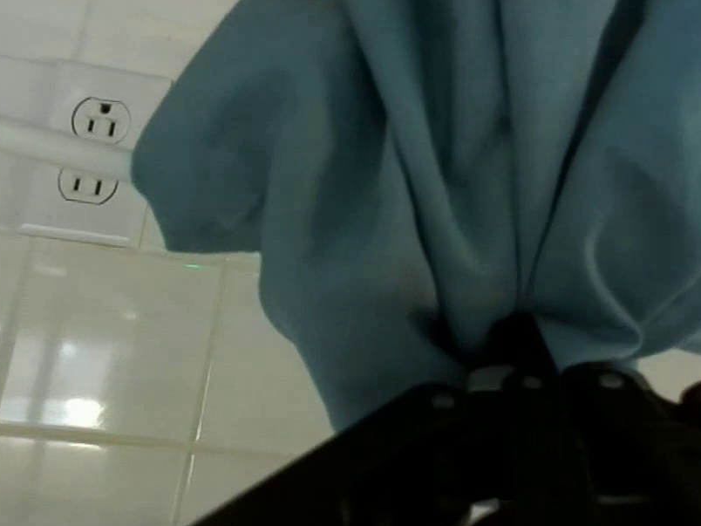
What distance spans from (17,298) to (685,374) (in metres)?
0.428

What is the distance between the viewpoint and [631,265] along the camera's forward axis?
0.139 meters

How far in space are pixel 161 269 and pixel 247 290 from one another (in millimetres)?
53

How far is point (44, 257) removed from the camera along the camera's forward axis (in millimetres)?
408

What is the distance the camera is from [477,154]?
0.453 ft

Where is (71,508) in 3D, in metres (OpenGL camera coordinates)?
(-0.157, -0.140, -0.381)

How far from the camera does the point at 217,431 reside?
394 mm

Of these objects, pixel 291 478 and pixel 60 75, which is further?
pixel 60 75

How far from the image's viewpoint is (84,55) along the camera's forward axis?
0.434 m

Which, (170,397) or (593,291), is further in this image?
(170,397)

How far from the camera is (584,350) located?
14.0 cm

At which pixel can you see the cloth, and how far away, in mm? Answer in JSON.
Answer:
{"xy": [473, 174], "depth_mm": 140}

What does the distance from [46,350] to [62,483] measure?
7.7 cm

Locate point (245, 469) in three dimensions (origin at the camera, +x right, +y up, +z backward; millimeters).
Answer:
(-62, -124, -390)

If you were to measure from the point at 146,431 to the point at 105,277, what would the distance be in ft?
0.314

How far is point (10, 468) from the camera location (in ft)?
1.259

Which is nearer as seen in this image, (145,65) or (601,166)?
(601,166)

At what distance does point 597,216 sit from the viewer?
0.440 ft
